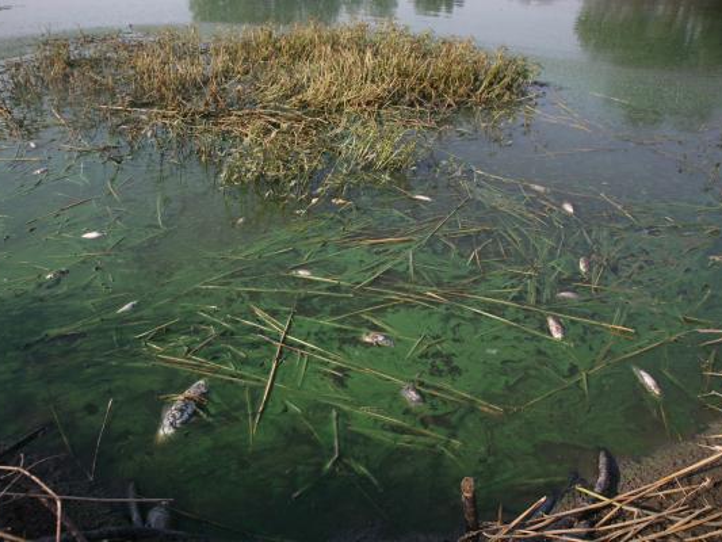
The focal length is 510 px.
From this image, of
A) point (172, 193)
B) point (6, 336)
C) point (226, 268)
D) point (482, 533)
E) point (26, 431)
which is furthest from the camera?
point (172, 193)

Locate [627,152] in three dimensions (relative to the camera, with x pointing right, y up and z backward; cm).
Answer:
(272, 121, -532)

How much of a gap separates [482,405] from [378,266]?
1.22 m

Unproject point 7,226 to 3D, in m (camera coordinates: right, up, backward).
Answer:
(-2.54, 0.32, -3.61)

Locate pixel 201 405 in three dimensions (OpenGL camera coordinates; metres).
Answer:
(-0.75, -0.63, -2.38)

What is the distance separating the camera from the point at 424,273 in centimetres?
335

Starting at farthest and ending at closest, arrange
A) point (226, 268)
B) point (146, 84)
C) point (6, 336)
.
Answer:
point (146, 84) → point (226, 268) → point (6, 336)

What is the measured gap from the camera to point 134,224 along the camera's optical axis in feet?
12.2

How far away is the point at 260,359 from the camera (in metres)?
2.67

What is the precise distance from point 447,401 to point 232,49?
6461 millimetres

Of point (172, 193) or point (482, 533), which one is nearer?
point (482, 533)

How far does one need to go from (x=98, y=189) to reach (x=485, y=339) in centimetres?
333

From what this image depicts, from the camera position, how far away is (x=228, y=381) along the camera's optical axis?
2.53 m

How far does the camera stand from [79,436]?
222 cm

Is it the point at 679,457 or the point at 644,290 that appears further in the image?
the point at 644,290

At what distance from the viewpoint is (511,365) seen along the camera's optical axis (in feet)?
9.02

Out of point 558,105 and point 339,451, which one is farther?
point 558,105

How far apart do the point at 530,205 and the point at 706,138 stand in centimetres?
293

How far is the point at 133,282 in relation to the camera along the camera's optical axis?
3.15m

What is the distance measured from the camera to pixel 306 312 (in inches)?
118

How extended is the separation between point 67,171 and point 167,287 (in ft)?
7.03

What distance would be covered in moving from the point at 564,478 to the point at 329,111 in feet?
14.7

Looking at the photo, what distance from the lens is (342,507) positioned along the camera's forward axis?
6.61ft
